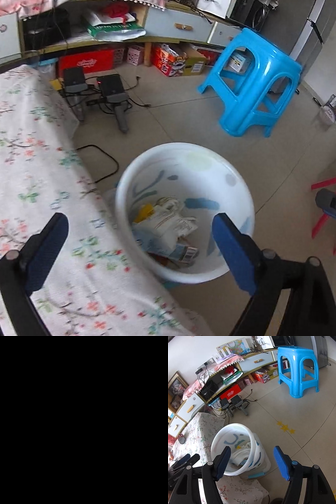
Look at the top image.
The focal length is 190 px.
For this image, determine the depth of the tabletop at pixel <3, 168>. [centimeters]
15.4
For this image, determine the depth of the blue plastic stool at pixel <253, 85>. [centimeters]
68.1
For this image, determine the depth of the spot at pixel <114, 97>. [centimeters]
58.6
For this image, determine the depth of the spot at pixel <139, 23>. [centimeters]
68.2
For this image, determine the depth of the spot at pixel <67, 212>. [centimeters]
16.0
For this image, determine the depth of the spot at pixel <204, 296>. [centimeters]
43.9
